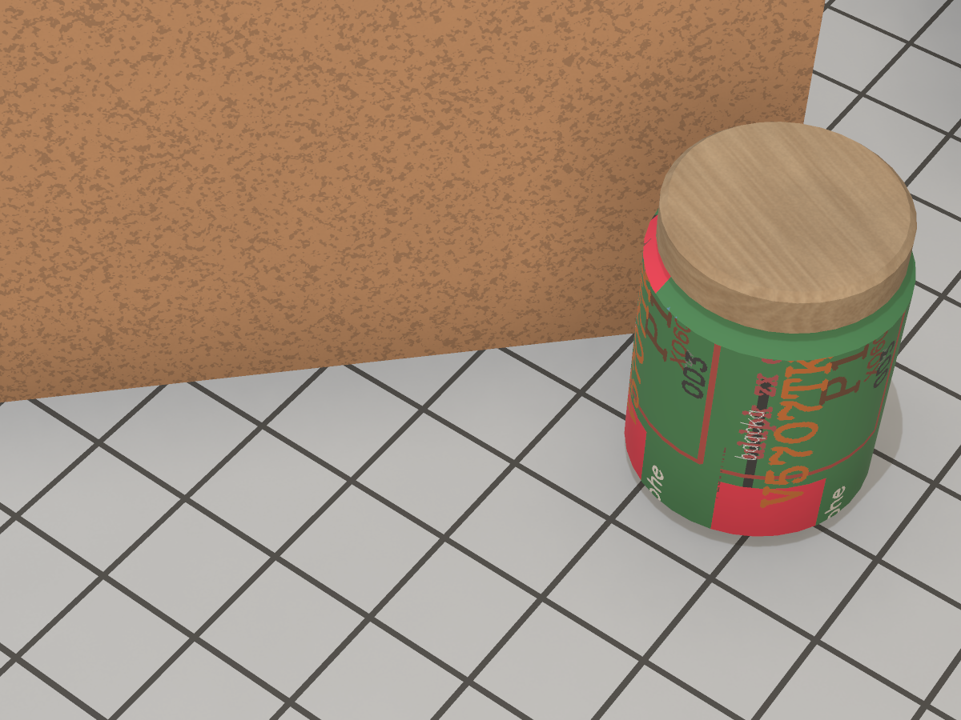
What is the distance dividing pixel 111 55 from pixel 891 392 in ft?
0.82

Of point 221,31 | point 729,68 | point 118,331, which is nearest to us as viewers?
point 221,31

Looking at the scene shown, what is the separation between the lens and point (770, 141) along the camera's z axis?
538 mm

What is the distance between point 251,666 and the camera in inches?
21.54

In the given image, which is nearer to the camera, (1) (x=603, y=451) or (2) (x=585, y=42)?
(2) (x=585, y=42)

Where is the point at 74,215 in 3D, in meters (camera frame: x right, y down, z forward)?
(-0.109, -0.039, 0.554)

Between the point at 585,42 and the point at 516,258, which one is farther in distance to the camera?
the point at 516,258

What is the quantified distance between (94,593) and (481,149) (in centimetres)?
16.0

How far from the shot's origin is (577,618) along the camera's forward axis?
0.56 metres

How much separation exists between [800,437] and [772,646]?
5.9 cm

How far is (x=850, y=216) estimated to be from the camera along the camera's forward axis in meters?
0.52

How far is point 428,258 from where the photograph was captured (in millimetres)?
588

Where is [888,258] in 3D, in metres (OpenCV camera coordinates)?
(0.101, -0.025, 0.510)

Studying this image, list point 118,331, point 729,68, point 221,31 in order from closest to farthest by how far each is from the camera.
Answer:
point 221,31 → point 729,68 → point 118,331

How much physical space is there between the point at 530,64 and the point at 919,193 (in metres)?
0.18

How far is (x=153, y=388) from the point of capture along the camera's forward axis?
610mm

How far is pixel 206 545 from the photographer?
22.55 inches

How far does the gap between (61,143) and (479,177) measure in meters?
0.11

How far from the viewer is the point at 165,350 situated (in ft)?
1.97

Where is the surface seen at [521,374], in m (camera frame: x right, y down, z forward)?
(0.012, 0.004, 0.615)

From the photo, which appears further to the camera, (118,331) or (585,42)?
(118,331)

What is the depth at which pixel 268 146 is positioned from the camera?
546mm

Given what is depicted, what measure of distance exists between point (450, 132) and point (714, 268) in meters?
0.09
